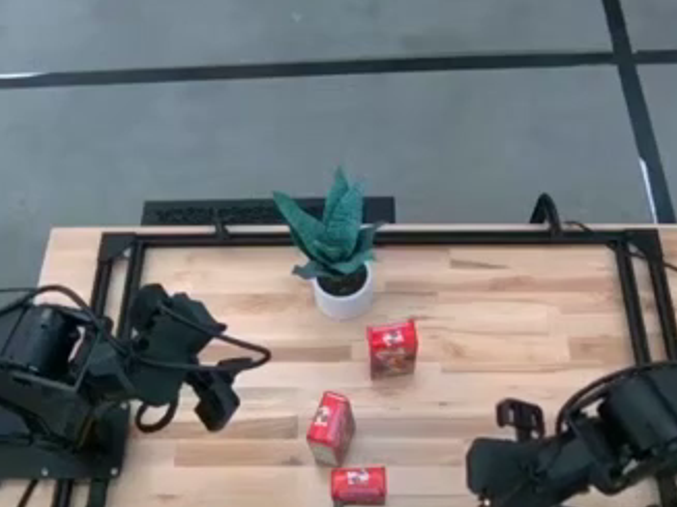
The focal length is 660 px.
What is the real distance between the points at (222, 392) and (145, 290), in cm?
15.5
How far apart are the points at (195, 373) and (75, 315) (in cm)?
15.1
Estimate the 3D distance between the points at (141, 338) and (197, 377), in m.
0.077
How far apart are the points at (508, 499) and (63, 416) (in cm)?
61.6
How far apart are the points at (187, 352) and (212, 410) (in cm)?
6.9
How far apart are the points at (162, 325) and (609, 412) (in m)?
0.454
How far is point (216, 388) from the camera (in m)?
0.712
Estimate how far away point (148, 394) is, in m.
0.602
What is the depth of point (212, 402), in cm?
71.1
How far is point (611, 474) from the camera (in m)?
0.559
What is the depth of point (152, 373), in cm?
60.7
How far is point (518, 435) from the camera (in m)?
0.725
